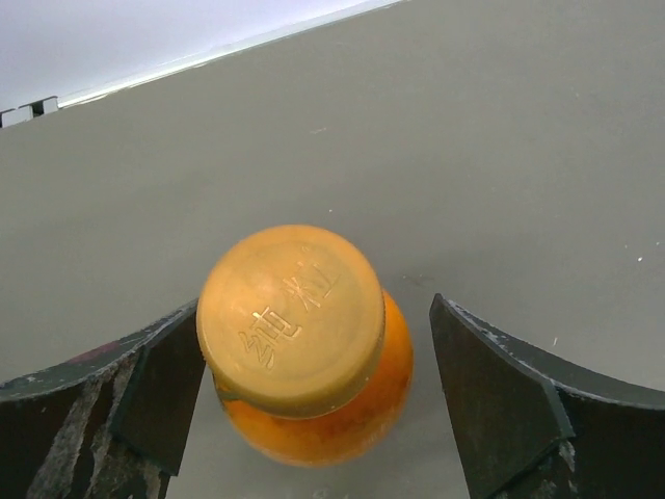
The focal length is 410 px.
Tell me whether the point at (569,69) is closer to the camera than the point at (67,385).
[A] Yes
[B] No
[B]
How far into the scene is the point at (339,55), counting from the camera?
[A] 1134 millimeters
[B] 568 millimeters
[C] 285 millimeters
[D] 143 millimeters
[C]
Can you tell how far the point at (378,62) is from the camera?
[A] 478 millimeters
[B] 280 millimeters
[B]
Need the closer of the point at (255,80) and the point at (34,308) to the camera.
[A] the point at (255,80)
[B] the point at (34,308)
[B]
